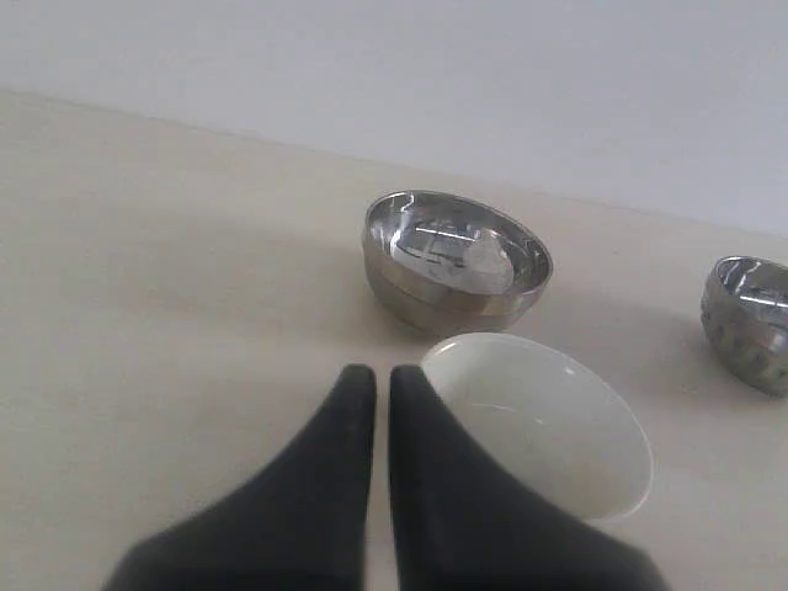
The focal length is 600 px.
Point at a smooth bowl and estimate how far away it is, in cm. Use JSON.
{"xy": [456, 260], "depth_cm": 45.7}
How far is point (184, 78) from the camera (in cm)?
64.0
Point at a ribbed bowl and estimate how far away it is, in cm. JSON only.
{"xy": [747, 321], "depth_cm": 44.3}
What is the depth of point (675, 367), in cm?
46.5
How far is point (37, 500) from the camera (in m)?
0.275
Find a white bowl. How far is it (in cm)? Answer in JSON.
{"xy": [542, 422], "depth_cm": 37.7}
